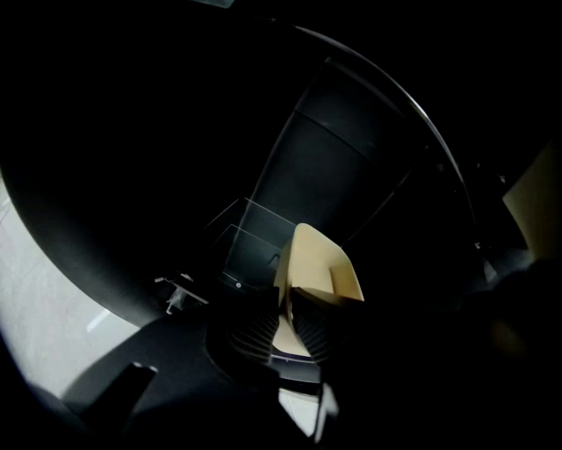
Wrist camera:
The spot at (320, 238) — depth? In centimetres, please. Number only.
18.8
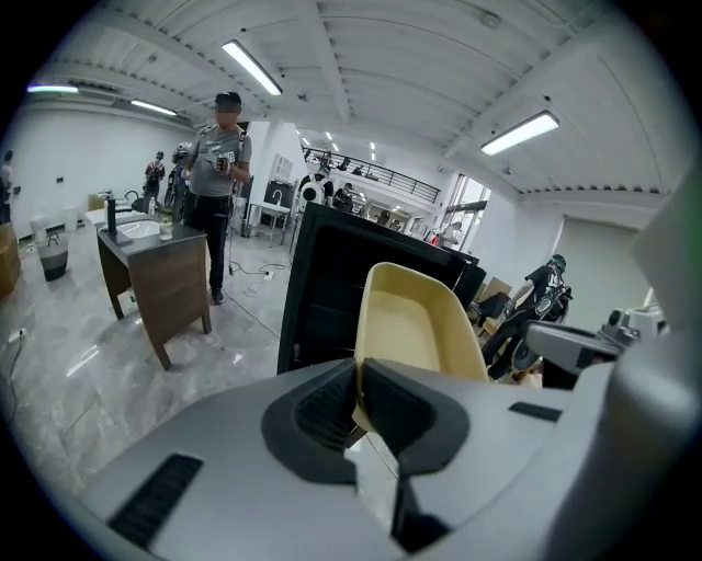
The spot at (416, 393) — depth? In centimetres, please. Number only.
6.3
